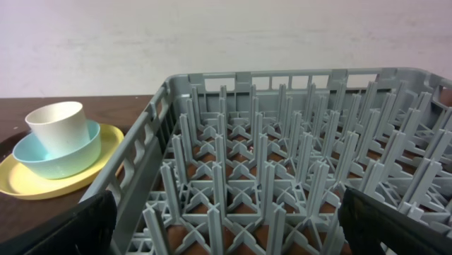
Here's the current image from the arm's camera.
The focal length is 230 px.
Where does the light blue bowl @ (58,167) sit, left or right, with respect to the gripper?
Left.

Relative to the TCP, is the yellow plate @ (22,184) off to the right?
No.

